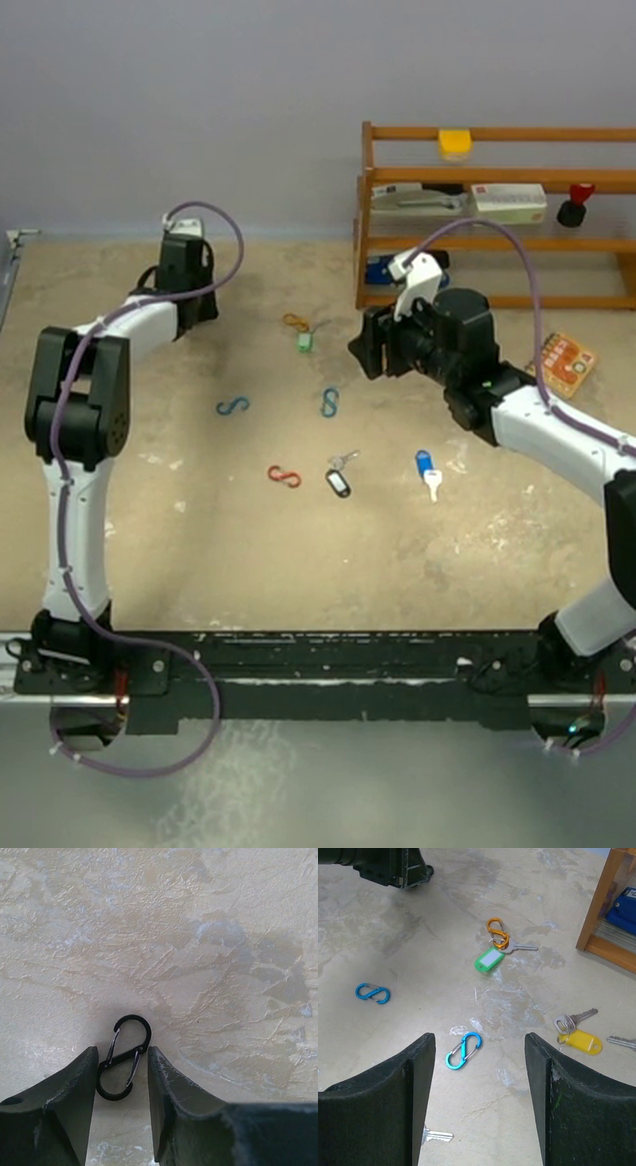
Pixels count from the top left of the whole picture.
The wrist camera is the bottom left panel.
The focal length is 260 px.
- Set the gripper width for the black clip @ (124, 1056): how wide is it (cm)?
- 1.8 cm
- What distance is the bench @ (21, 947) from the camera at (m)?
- 0.153 m
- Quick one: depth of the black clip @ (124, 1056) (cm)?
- 15.2 cm
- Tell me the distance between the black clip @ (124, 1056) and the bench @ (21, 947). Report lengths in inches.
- 3.5 in
